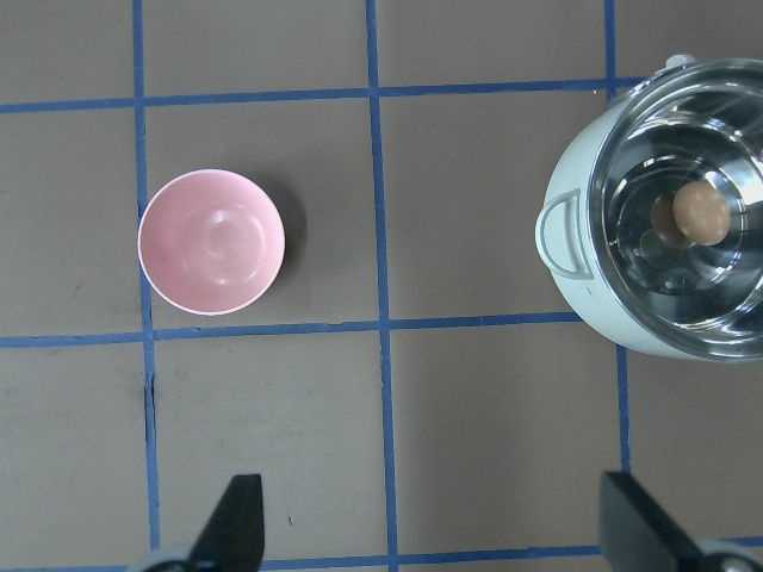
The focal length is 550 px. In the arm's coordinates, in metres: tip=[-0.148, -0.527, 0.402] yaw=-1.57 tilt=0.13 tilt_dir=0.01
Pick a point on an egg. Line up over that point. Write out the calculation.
Egg: pixel (700, 207)
Spot straight below the gripper: (398, 352)
Offset right in the picture ≈ 0.263 m
Offset up in the picture ≈ 0.130 m
Picture right, in the arm's axes = (cos(yaw), sin(yaw)) = (cos(-1.57), sin(-1.57)) = (0.001, -1.000)
Picture up, in the arm's axes = (-sin(yaw), cos(yaw)) = (1.000, 0.001)
Move = offset right × picture right + offset up × picture up = 0.263 × (0.001, -1.000) + 0.130 × (1.000, 0.001) = (0.130, -0.263) m
New position = tip + move = (-0.148, -0.527) + (0.130, -0.263) = (-0.018, -0.790) m
Distance to move = √(0.130² + (-0.263)²) = 0.293 m
Lined up already (within 0.02 m)? 0.293 ≥ 0.02, so no
